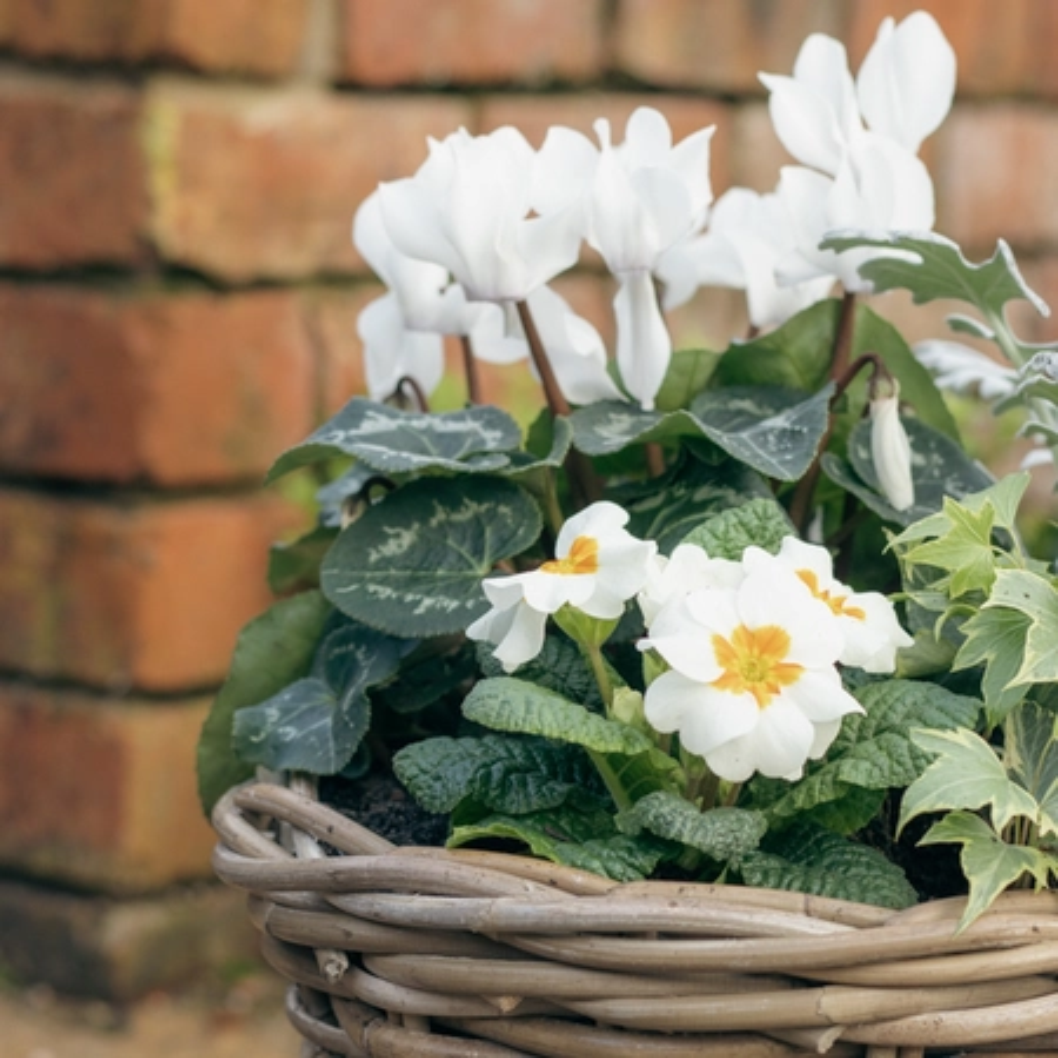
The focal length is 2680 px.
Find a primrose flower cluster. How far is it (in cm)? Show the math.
Pixel: (708, 638)
Endpoints: (487, 581), (892, 671)
Size in the image = √((892 − 487)² + (671 − 581)²) = 415 px
Physical size ≈ 8.2 cm
Distance = focal length × physical size ÷ size in the image = 2680 × 8.2 ÷ 415 = 53.0 cm
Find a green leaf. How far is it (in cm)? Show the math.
Pixel: (410, 440)
Endpoints: (276, 461), (520, 436)
Size in the image = √((520 − 276)² + (461 − 436)²) = 245 px
Physical size ≈ 5.7 cm
Distance = focal length × physical size ÷ size in the image = 2680 × 5.7 ÷ 245 = 62.4 cm
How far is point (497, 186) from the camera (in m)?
0.60
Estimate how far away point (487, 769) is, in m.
0.55
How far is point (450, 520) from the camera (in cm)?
62.1
